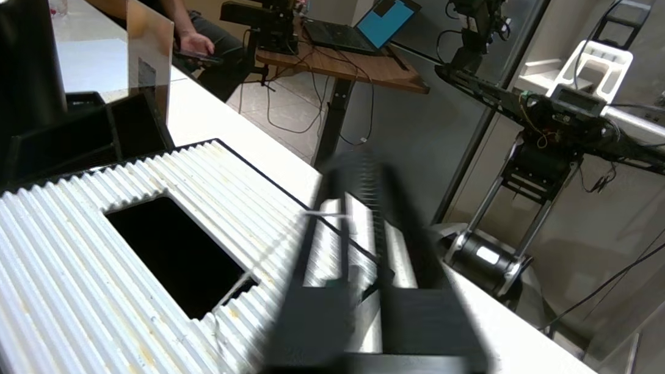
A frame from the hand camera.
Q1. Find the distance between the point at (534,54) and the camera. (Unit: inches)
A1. 52.9 inches

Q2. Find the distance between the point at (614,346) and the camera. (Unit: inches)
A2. 42.6 inches

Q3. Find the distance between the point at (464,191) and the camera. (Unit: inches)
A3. 58.9 inches

